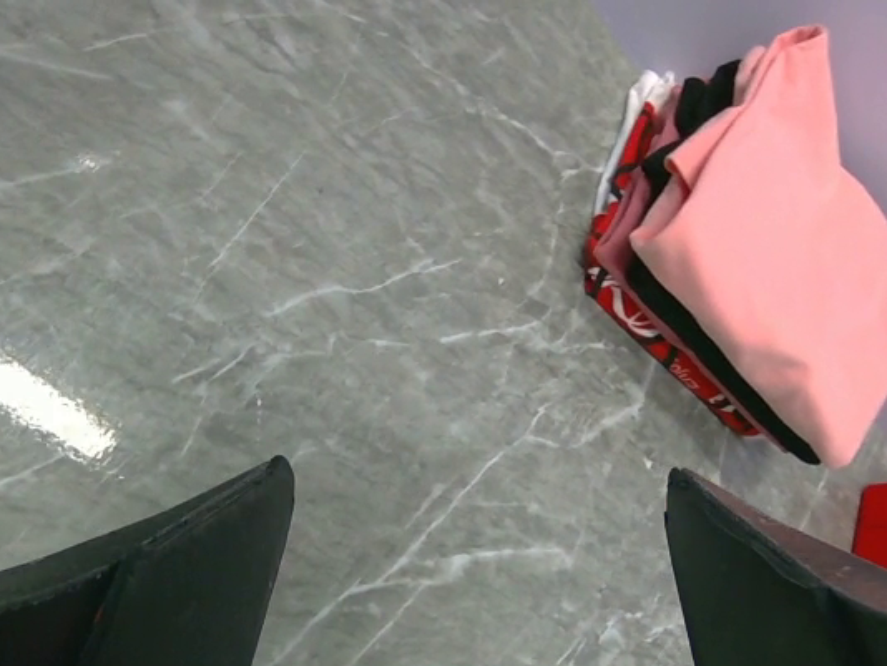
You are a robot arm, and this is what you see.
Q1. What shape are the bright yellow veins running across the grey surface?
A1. The veins are whitish rather than yellow, and they run in thin, irregular, branching lines.

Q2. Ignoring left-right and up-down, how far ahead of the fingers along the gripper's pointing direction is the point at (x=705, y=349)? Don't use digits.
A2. twenty-four centimetres

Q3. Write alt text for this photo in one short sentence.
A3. A stack of folded fabric items sits on a shiny grey marbled surface, with two dark gripper fingers at the bottom edge.

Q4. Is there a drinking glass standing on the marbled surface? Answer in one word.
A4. No

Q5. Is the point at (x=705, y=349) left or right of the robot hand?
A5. right

